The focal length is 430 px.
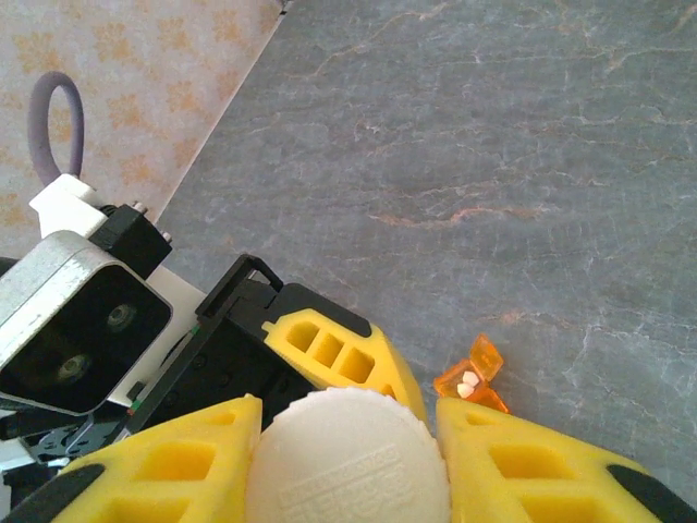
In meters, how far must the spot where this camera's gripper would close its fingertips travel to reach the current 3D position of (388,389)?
0.049

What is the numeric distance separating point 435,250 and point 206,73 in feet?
1.765

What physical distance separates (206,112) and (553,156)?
0.591 meters

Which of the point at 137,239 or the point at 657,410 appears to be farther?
the point at 657,410

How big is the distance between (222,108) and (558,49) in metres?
0.558

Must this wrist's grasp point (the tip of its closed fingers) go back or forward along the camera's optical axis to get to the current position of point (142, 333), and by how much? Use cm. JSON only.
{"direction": "forward", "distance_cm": 3.7}

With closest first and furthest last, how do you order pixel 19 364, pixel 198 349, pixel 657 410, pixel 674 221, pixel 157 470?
pixel 157 470
pixel 19 364
pixel 198 349
pixel 657 410
pixel 674 221

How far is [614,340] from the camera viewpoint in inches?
12.92

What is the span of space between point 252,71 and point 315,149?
0.235m

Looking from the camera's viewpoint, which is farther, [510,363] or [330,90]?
[330,90]

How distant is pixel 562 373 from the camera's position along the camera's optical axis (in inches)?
13.32

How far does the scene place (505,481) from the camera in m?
0.060

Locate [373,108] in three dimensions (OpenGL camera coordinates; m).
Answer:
(0.025, 0.186, -0.530)

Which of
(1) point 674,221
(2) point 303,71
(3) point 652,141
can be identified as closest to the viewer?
(1) point 674,221

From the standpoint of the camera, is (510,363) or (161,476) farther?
(510,363)

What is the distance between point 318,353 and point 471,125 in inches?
14.81

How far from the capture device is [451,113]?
0.470 meters

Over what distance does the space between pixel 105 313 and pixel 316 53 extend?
59.1 centimetres

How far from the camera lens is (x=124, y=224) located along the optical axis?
13.1 cm

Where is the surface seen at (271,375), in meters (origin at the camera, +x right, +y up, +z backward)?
(-0.035, -0.050, -0.182)

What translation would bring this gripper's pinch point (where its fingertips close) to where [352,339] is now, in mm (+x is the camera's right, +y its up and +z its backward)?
(-1, 7, -56)

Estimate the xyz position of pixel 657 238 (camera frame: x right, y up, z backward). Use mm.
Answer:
(243, 16, -336)

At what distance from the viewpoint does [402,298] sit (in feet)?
1.403

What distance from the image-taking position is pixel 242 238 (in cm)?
56.8

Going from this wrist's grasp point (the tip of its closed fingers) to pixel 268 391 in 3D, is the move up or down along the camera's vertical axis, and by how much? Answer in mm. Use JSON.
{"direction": "down", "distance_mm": 22}

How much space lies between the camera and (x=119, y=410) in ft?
0.573

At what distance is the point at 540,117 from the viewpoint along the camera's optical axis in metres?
0.418
